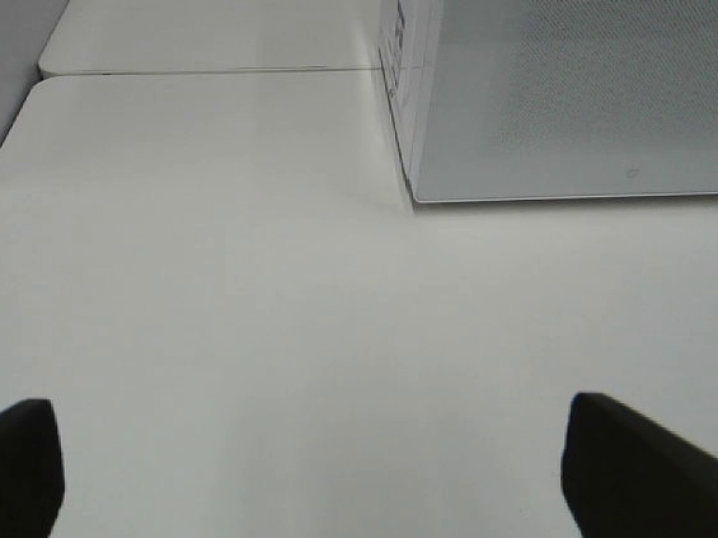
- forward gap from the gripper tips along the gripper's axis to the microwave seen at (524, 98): 34.8 centimeters
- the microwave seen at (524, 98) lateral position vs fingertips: Right: 15.0 centimeters
